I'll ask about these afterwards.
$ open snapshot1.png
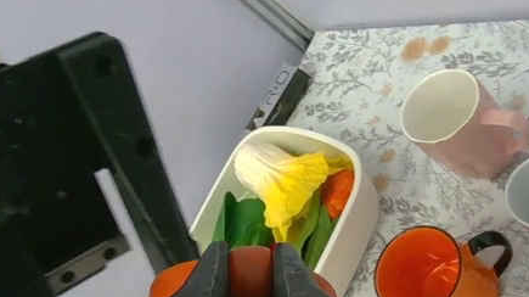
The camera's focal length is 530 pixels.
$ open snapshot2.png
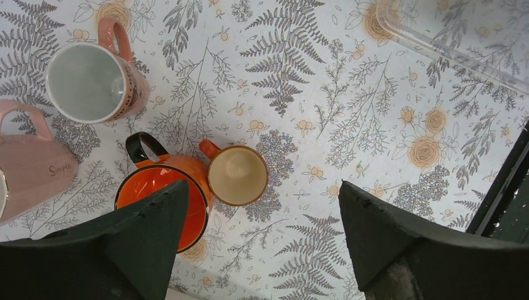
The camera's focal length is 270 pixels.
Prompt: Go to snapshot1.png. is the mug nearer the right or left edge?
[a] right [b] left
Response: a

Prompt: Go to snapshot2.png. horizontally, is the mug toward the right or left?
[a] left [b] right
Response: a

